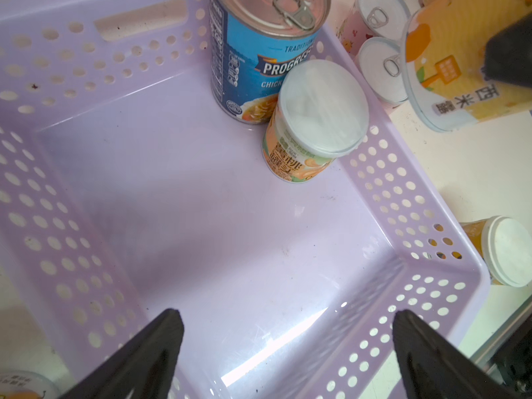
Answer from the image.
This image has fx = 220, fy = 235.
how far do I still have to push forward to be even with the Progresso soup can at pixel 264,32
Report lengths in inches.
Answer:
4.2 in
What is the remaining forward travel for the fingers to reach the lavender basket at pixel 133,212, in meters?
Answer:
0.104 m
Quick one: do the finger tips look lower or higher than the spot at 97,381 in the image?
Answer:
higher
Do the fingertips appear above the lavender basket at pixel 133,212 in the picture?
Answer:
no
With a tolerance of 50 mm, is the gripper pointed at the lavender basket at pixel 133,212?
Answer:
no
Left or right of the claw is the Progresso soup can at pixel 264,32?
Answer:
left
